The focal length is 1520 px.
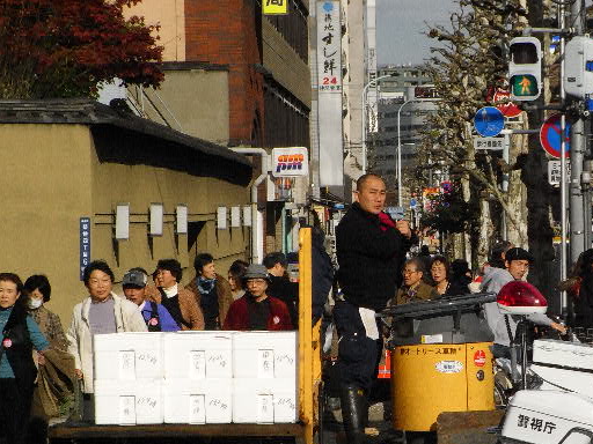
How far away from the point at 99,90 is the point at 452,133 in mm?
34244

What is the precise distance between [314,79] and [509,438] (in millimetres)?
69664

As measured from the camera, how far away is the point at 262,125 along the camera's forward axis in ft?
155

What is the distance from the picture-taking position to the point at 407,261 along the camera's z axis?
616 inches

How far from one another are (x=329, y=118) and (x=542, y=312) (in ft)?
227

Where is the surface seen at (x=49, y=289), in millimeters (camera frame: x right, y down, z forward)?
(-2208, 605, 13602)

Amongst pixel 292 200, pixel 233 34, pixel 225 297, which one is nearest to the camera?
pixel 225 297

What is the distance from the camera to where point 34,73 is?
22.5 m

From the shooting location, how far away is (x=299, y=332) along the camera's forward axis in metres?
10.2

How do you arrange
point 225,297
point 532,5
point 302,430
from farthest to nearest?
point 532,5 > point 225,297 > point 302,430

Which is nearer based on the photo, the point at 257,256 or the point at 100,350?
the point at 100,350

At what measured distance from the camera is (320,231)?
10.9m

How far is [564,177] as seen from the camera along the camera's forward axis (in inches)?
893

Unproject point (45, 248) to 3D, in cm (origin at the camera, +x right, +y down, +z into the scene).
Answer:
(-330, 34, 2003)

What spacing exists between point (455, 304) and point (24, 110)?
10828mm

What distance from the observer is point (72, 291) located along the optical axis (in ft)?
66.2

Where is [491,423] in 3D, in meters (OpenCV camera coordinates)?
(1.27, 1.31, 9.87)

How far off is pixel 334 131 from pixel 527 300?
2731 inches

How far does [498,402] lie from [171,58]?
30950mm

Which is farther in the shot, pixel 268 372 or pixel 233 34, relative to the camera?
pixel 233 34

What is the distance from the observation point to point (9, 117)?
1969 centimetres

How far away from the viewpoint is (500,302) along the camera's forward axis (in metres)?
9.49

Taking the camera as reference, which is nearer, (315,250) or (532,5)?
(315,250)
